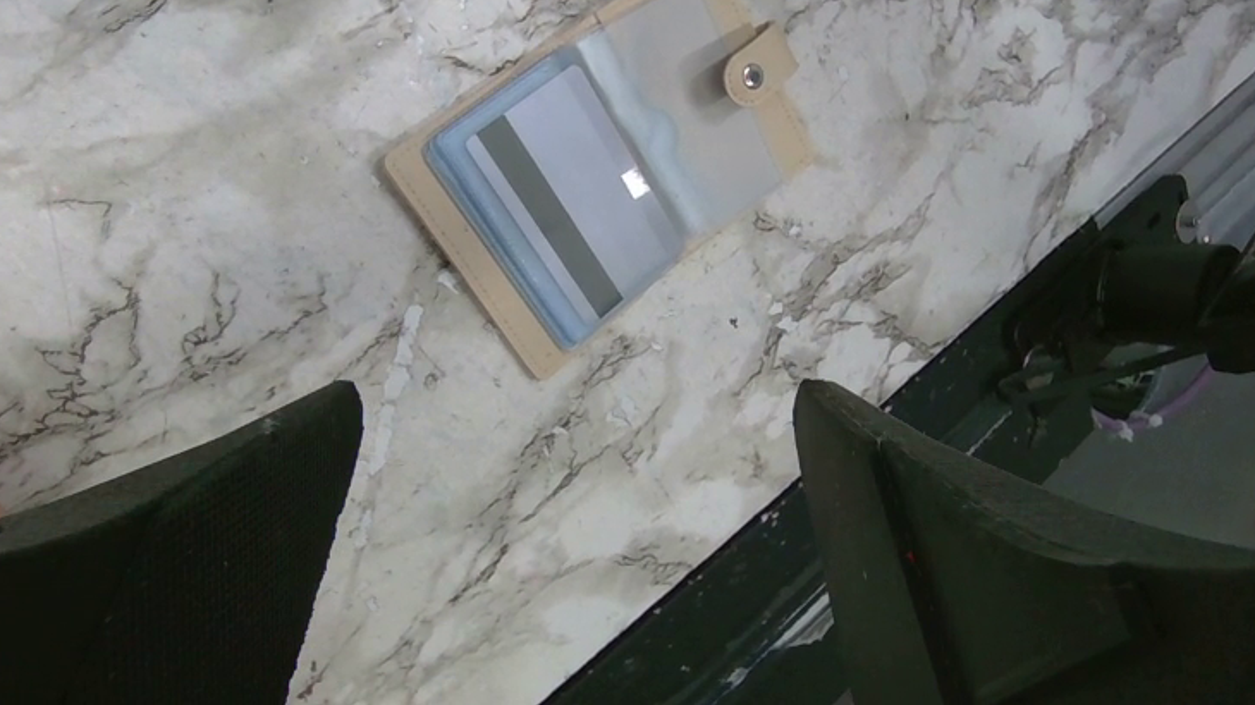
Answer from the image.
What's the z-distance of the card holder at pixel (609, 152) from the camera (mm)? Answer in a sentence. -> It's about 287 mm away.
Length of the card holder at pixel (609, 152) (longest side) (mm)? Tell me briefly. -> 160 mm or so.
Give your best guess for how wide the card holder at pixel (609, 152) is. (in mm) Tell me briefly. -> Roughly 97 mm.
